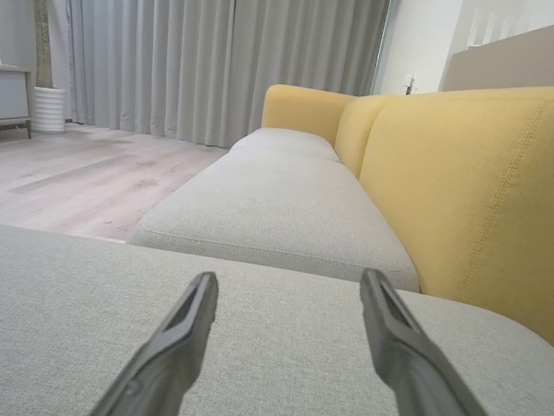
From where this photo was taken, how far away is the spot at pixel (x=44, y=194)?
168cm
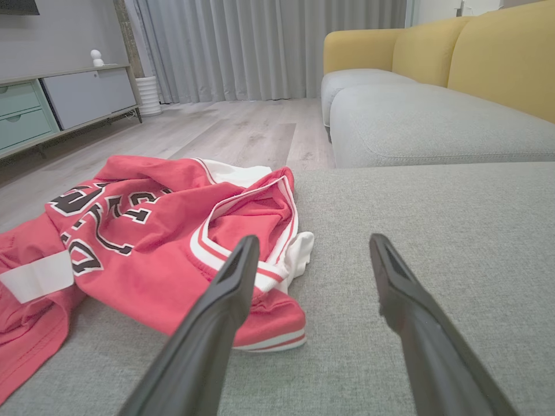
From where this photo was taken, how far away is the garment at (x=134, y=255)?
22cm
